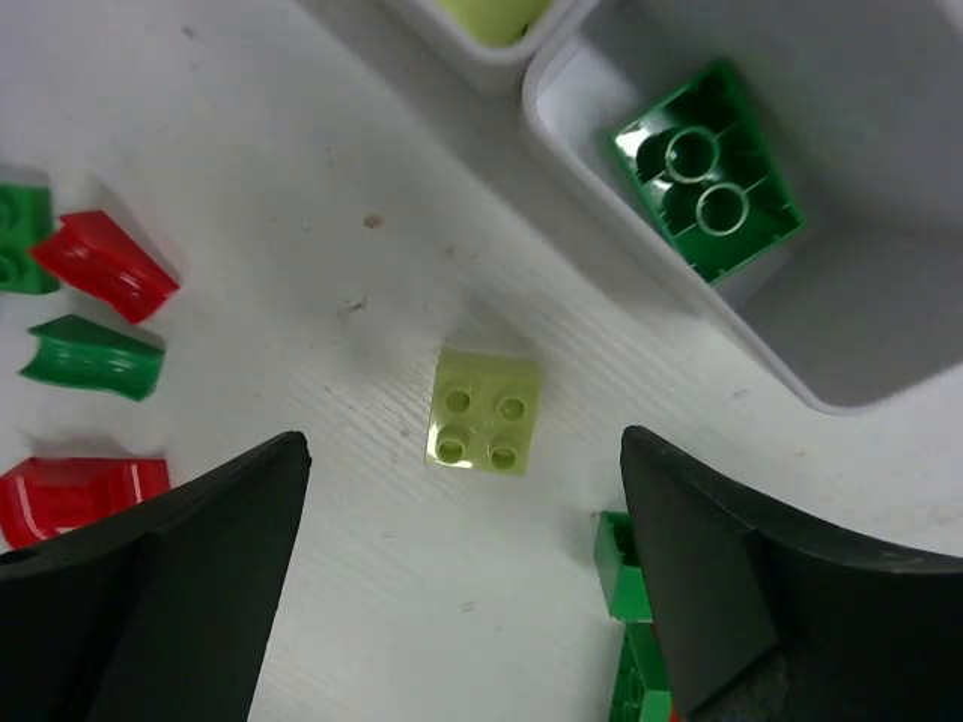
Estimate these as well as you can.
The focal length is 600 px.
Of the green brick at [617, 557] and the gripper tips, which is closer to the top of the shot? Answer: The gripper tips.
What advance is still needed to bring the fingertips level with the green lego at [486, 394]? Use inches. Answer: 1 in.
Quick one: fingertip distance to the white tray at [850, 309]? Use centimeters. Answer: 10 cm.
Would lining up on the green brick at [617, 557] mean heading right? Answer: Yes.
